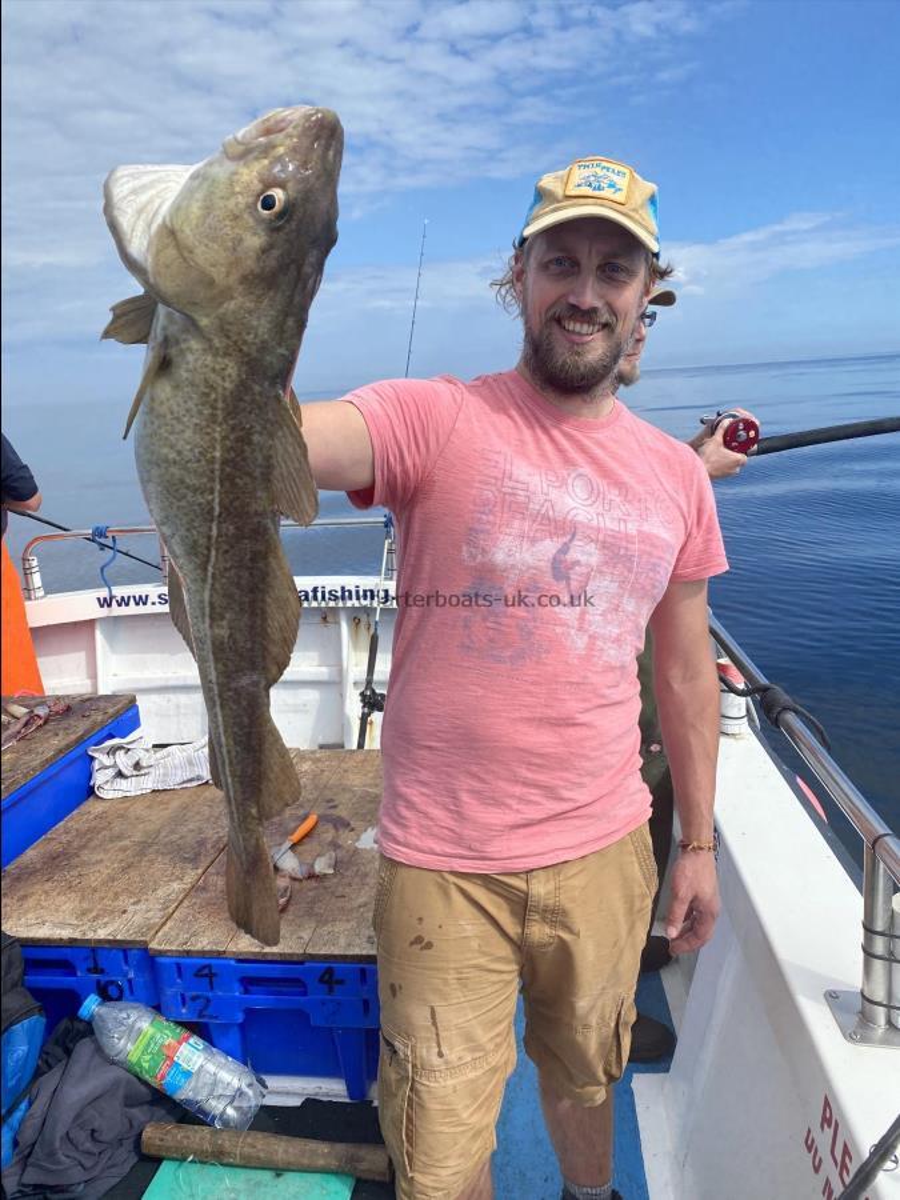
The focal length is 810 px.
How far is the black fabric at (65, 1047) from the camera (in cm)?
313.3
